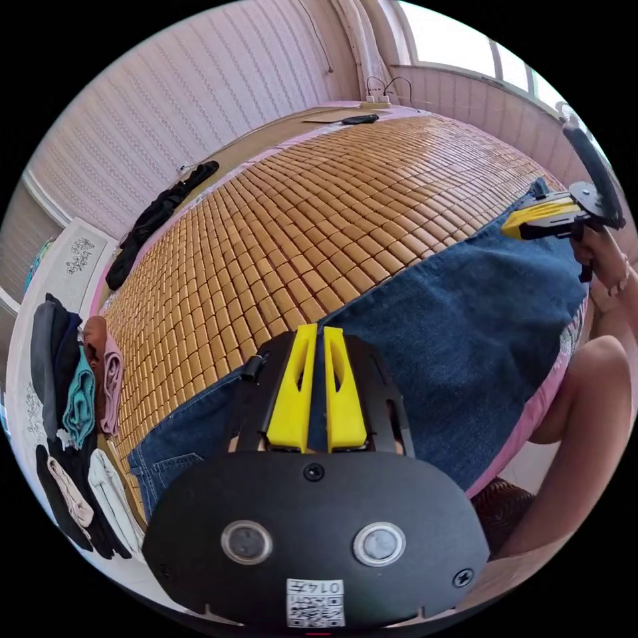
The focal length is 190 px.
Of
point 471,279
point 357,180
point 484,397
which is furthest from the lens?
point 357,180

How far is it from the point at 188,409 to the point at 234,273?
0.825 ft

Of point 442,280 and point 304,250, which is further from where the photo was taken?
point 304,250

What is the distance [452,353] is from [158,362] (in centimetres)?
52.1

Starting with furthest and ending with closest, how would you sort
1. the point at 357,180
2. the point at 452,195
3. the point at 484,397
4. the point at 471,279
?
the point at 357,180, the point at 452,195, the point at 471,279, the point at 484,397

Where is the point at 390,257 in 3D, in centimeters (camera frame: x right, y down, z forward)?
(10.2, -10.2, 26.3)

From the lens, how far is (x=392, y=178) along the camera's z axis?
0.332 m

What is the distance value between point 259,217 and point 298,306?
0.272 meters

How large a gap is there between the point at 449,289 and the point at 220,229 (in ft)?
1.702

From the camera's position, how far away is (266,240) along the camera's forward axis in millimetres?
344

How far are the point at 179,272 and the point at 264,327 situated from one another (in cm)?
34.1

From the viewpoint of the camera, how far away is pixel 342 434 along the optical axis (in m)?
0.062

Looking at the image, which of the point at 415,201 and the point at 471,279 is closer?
the point at 471,279

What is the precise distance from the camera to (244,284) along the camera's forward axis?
313 millimetres

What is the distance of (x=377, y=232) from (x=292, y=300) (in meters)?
0.183

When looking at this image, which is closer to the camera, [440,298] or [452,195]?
[440,298]

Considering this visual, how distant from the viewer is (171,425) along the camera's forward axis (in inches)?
7.73

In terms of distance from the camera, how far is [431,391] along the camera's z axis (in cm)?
17.3

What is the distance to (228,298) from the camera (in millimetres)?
310

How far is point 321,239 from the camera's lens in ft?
1.026

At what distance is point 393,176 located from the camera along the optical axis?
1.095 ft

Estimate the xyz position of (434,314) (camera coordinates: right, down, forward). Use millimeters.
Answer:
(133, -12, 201)

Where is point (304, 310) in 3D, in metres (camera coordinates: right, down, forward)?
(-0.027, -0.020, 0.264)
